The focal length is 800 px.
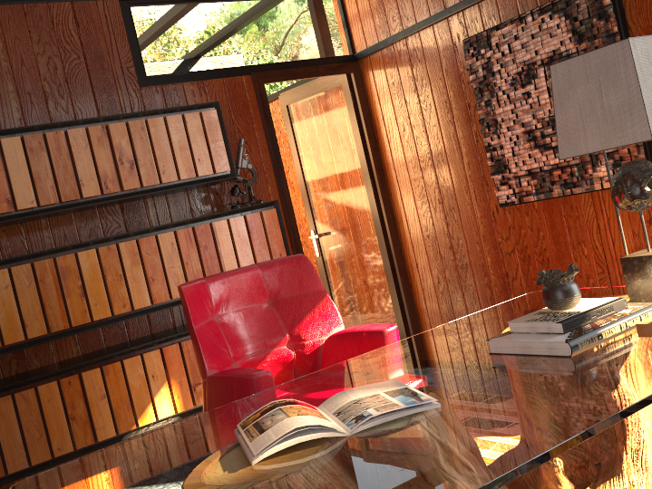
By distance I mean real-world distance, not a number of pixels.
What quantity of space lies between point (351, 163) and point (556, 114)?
275 centimetres

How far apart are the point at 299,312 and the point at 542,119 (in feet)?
4.93

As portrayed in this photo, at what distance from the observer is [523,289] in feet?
13.6

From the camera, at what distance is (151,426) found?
3.70m

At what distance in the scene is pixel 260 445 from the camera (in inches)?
66.4

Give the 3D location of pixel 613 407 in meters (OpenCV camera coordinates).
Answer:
(0.53, 0.30, 1.47)

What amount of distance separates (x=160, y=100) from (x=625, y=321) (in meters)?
2.85

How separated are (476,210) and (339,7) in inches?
61.0

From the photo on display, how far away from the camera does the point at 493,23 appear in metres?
3.90

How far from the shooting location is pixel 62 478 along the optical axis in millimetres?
1902

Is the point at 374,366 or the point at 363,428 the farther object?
the point at 374,366

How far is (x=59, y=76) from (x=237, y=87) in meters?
0.95

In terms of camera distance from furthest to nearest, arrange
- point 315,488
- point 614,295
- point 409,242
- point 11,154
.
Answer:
point 409,242
point 11,154
point 614,295
point 315,488

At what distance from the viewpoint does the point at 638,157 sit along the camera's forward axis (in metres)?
3.32

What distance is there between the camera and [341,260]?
5248 millimetres

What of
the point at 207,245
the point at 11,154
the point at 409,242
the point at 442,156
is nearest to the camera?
the point at 11,154

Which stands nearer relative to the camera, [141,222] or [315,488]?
[315,488]

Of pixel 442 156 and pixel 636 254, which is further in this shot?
pixel 442 156

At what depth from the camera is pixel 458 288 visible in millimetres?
4549

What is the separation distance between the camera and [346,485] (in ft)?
4.60

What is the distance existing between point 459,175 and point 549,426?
2.99 m

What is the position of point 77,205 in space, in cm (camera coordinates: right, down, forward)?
(-110, -18, 360)

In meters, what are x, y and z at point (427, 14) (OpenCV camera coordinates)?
(0.54, -1.23, 4.27)
